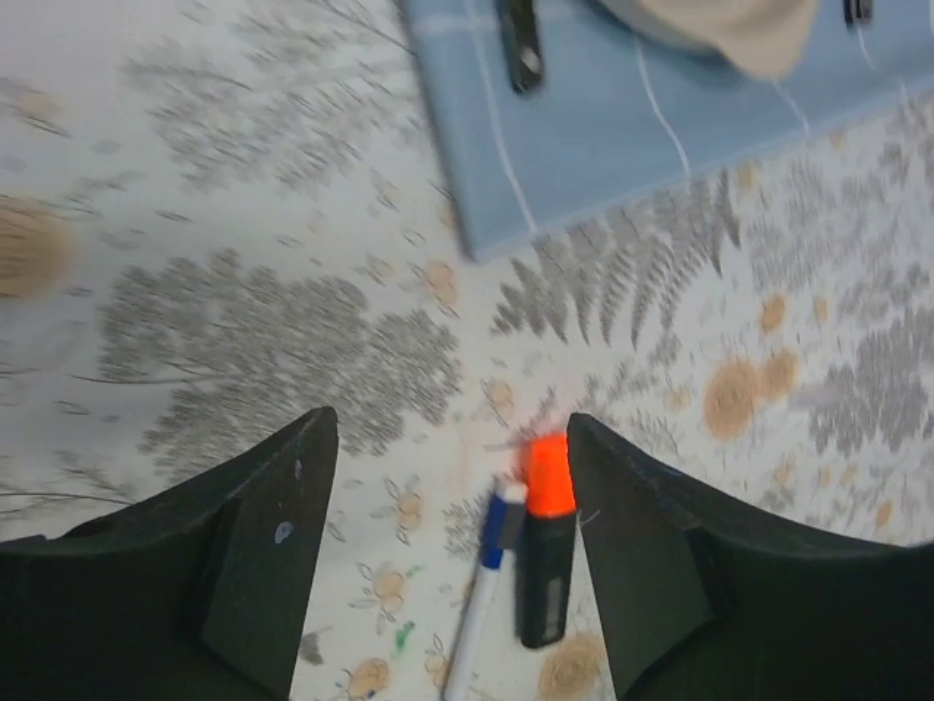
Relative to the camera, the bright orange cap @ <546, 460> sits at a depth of 25.2 cm.
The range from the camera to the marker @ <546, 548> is 26.0 cm.
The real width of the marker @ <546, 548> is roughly 2.5 cm.
